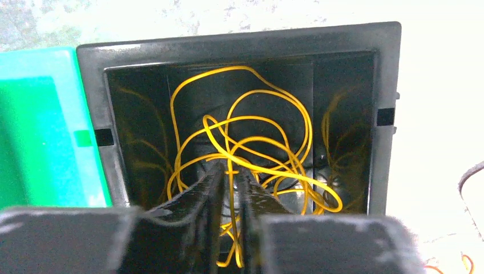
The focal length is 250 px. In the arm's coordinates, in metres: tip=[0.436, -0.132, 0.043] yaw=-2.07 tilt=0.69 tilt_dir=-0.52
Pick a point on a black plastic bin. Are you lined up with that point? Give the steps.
Black plastic bin: pixel (321, 56)
Where the gripper would land if lowered vertically: (232, 156)
Offset right in the image ~ 0.037 m
Offset up in the image ~ 0.060 m
Image right, in the arm's axes = (cos(yaw), sin(yaw)) = (cos(-2.07), sin(-2.07)) = (-0.479, -0.878)
Image up, in the arm's axes = (-sin(yaw), cos(yaw)) = (0.878, -0.479)
Move = offset right * image right + offset up * image up = 0.037 * (-0.479, -0.878) + 0.060 * (0.878, -0.479) = (0.035, -0.061) m
Target = tip + move = (0.436, -0.132) + (0.035, -0.061) = (0.471, -0.193) m
Length of the move = sqrt(0.035**2 + (-0.061)**2) = 0.070 m
Lined up (within 0.02 m)? 0.070 >= 0.02, so no
